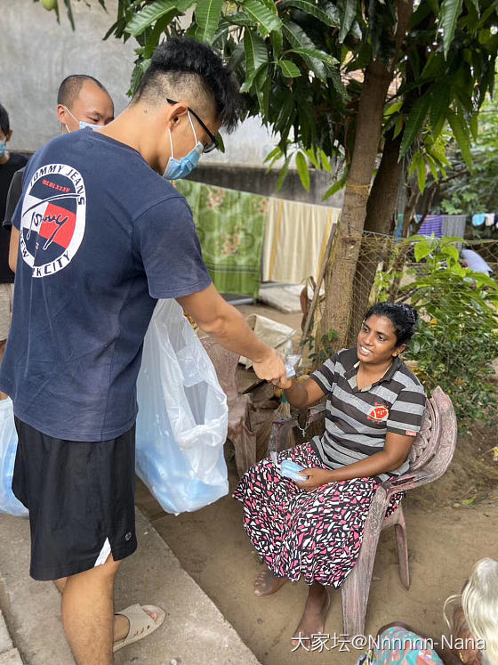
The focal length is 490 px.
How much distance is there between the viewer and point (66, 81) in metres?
2.20

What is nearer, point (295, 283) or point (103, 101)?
point (103, 101)

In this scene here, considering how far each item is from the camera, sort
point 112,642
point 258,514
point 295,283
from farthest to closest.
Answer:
point 295,283
point 258,514
point 112,642

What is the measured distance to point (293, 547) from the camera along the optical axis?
179cm

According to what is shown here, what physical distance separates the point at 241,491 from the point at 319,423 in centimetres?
80

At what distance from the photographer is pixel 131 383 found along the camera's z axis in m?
1.24

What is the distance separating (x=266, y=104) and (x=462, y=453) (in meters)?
2.50

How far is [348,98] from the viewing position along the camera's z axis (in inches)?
84.4

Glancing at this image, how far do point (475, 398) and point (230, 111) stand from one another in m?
2.08

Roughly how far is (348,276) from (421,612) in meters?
1.64

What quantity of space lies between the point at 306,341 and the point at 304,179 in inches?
47.8

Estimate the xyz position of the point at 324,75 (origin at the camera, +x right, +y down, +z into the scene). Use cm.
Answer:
(25, -84, 161)

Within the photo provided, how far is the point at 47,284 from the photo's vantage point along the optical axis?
1.12 metres

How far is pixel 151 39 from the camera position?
4.98 feet

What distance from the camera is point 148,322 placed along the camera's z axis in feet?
4.03

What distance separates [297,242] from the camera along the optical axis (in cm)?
658

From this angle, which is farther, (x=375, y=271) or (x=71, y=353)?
(x=375, y=271)

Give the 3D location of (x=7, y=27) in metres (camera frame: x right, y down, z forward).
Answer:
(-2.42, -3.06, 4.93)

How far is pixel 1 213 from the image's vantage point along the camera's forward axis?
235cm

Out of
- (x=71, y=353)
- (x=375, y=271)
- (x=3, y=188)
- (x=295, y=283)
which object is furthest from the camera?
(x=295, y=283)

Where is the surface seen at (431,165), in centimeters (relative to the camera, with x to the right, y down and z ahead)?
(120, -109, 321)

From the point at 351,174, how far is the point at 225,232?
3683 millimetres

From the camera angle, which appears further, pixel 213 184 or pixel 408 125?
pixel 213 184
